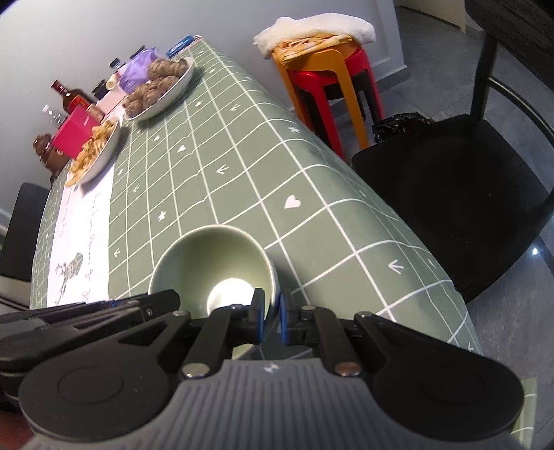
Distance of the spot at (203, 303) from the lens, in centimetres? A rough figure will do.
19 cm

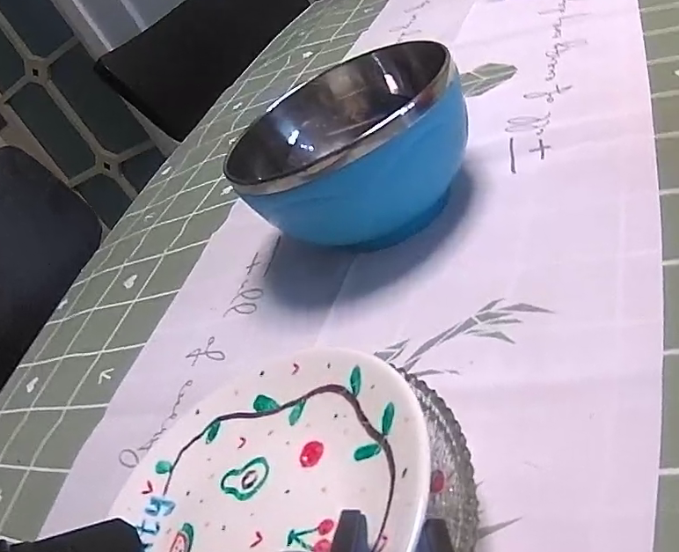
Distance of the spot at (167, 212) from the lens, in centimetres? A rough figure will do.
57 cm

